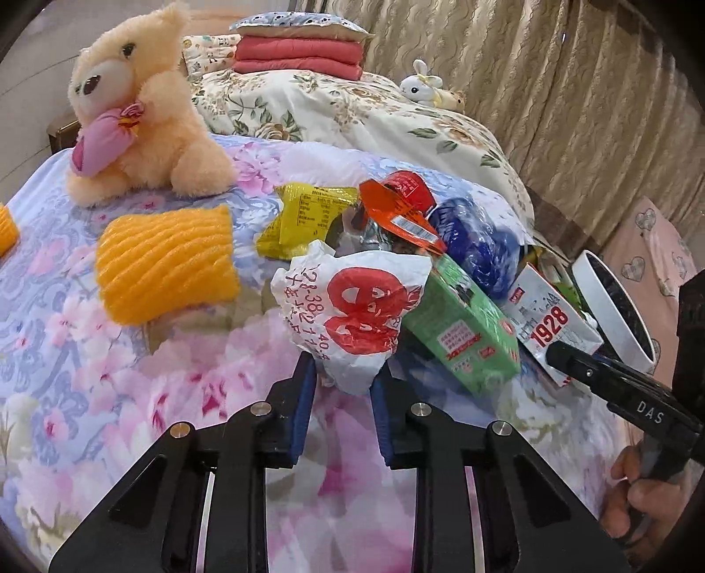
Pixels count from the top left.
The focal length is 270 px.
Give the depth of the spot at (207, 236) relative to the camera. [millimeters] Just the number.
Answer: 116
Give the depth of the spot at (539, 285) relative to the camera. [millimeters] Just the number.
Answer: 153
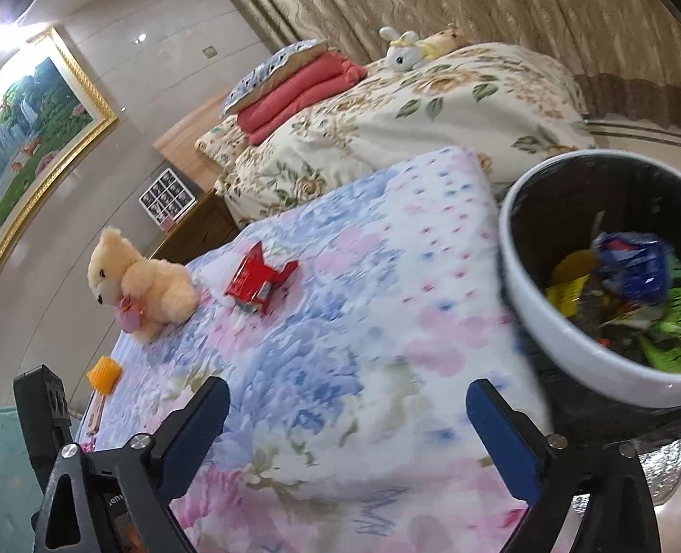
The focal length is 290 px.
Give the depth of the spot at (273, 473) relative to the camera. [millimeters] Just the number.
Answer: 154
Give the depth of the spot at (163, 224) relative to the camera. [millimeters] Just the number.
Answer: 1205
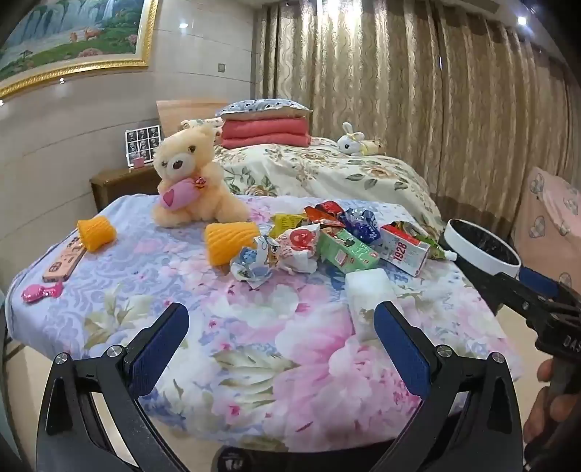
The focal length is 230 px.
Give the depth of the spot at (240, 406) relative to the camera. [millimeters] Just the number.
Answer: 139
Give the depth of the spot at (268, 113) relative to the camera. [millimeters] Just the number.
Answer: 1242
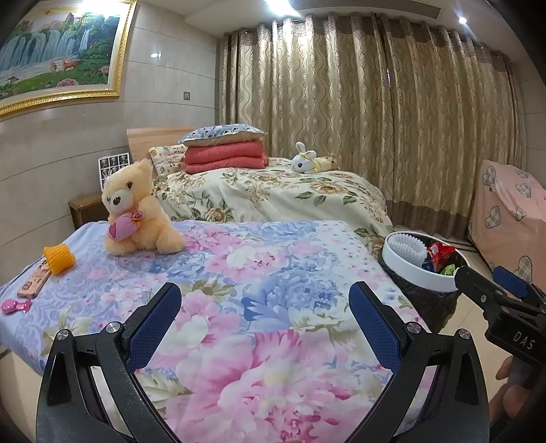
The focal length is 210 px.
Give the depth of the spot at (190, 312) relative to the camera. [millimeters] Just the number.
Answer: 253
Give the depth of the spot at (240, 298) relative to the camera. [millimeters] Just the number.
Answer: 285
